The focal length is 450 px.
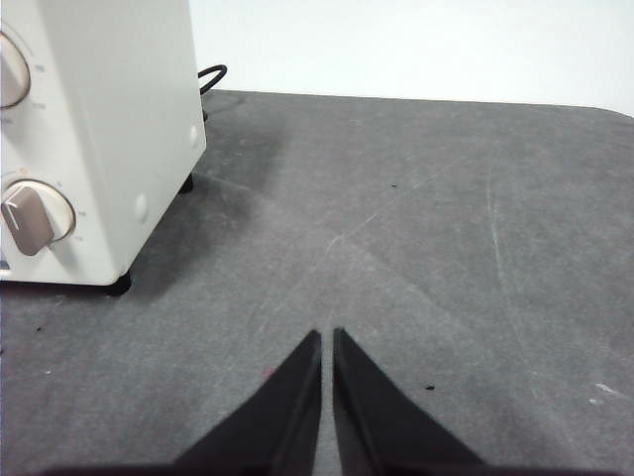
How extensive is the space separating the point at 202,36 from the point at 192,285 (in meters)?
0.453

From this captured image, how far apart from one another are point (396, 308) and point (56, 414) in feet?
0.653

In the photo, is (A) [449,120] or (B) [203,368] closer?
(B) [203,368]

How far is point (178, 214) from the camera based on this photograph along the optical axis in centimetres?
37.8

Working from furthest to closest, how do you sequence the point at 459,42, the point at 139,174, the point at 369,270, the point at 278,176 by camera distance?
the point at 459,42
the point at 278,176
the point at 369,270
the point at 139,174

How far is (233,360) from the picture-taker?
0.255m

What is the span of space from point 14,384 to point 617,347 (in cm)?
34.6

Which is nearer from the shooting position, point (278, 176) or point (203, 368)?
point (203, 368)

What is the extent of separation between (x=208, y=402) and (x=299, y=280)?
4.26 inches

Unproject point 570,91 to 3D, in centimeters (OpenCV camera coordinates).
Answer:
(34.9, -20.6, 64.0)

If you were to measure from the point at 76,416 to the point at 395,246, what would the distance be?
0.776ft

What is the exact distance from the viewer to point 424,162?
1.596 feet

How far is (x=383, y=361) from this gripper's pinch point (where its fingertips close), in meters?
0.146

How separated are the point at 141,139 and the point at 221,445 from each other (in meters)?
0.248

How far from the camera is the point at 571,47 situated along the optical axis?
606 mm

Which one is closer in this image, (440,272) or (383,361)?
(383,361)

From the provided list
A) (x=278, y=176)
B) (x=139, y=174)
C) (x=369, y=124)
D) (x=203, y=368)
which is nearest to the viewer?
(x=203, y=368)

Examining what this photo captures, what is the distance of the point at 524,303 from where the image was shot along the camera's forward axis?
0.995ft

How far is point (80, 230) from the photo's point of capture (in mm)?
241

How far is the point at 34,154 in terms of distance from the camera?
0.711 feet

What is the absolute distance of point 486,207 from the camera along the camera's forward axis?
16.08 inches

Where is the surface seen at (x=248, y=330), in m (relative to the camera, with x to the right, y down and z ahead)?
(-0.047, 0.058, 0.274)

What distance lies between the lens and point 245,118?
57.6 centimetres

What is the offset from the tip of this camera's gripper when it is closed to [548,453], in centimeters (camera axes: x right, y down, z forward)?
(10.7, 7.5, 9.3)

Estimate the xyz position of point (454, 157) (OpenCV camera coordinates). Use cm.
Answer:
(14.4, -8.9, 49.9)

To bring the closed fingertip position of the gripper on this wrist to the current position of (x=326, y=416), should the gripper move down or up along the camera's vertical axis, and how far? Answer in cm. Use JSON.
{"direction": "down", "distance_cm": 6.2}

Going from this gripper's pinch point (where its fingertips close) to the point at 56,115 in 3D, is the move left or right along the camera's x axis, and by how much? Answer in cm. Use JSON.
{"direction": "left", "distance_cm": 12.4}
